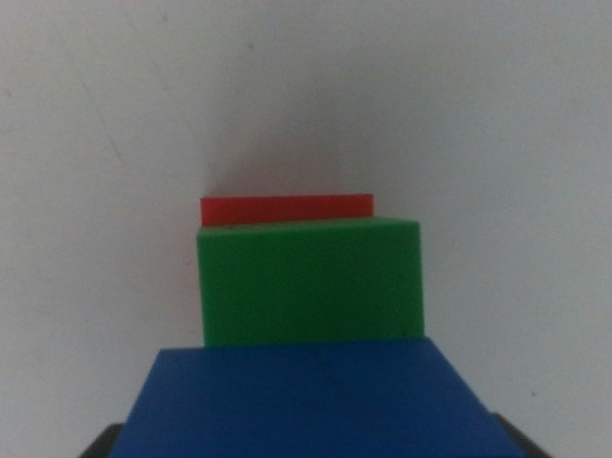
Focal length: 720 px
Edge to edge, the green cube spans 27 mm.
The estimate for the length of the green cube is 51 mm.
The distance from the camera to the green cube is 160 mm.
